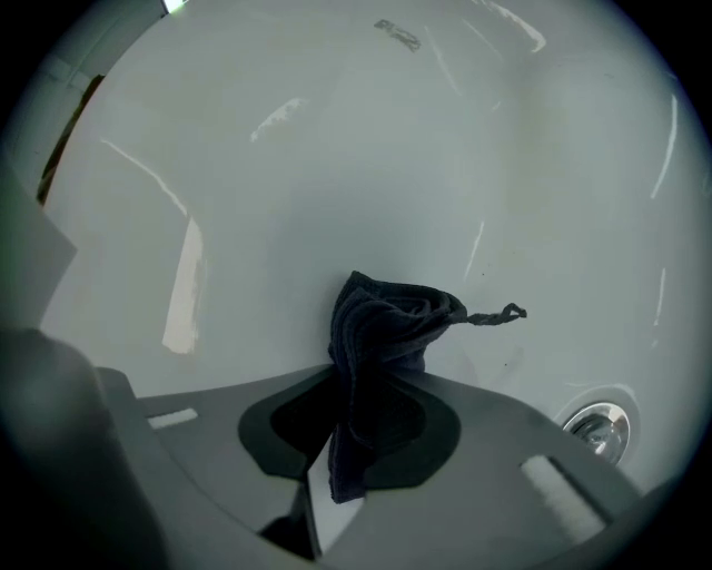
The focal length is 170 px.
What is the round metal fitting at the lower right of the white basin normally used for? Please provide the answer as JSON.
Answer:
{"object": "drain", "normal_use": "letting water flow out of the basin"}
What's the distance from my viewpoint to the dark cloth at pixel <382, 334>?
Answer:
3.9 inches
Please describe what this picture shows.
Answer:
A gripper holds a dark, folded cloth with a hanging loop over a glossy white basin that has a round metal drain.
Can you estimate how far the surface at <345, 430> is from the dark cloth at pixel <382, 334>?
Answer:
2.7 inches
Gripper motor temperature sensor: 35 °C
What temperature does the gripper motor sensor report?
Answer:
The gripper motor sensor reports 35 °C.
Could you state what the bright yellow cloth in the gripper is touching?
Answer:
The cloth is dark, not yellow.
